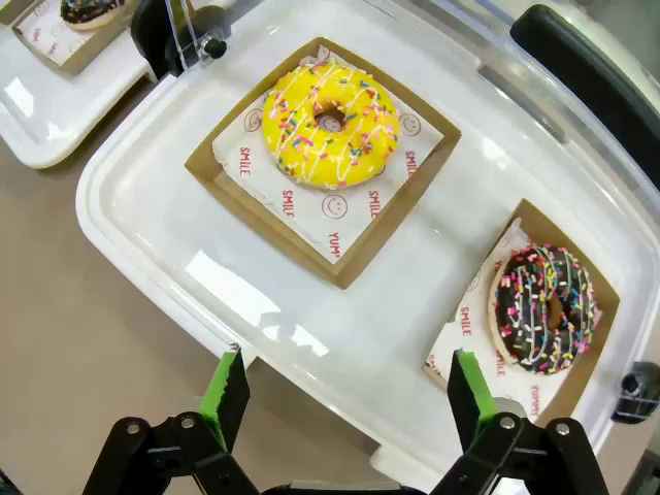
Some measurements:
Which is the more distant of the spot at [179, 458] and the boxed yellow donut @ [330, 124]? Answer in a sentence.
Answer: The farther one is the boxed yellow donut @ [330, 124].
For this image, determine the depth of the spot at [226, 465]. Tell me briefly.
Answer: Roughly 8.1 centimeters.
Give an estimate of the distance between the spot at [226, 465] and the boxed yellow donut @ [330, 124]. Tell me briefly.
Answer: Approximately 21.7 centimeters.
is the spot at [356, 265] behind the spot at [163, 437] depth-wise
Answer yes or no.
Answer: Yes
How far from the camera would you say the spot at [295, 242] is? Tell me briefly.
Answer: Somewhere near 24.6 centimeters.
